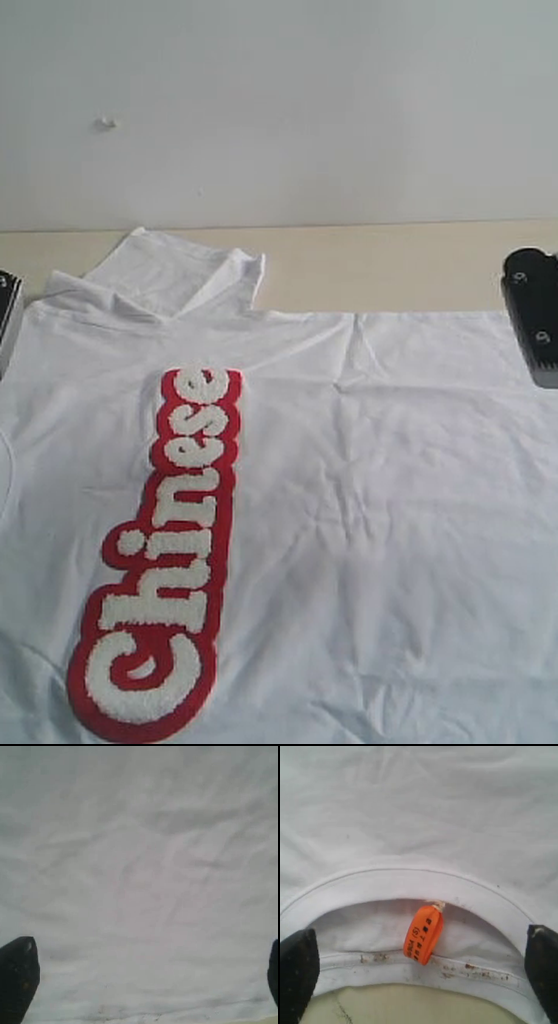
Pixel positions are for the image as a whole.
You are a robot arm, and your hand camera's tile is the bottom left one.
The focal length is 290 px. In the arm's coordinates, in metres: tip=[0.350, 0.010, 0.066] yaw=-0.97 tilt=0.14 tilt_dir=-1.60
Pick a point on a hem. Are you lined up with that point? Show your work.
Hem: at (155, 1017)
Spot straight below the gripper: (137, 873)
Offset right in the image ≈ 0.015 m
Offset up in the image ≈ -0.125 m
Image right, in the arm's axes = (cos(yaw), sin(yaw)) = (cos(-0.97), sin(-0.97)) = (0.565, -0.825)
Image up, in the arm's axes = (-sin(yaw), cos(yaw)) = (0.825, 0.565)
Move = offset right × image right + offset up × image up = 0.015 × (0.565, -0.825) + (-0.125) × (0.825, 0.565) = (-0.095, -0.083) m
Goal = tip + move = (0.350, 0.010) + (-0.095, -0.083) = (0.255, -0.073) m
Length of the move = √((-0.095)² + (-0.083)²) = 0.126 m
Lined up (within 0.02 m)? 0.126 ≥ 0.02, so no
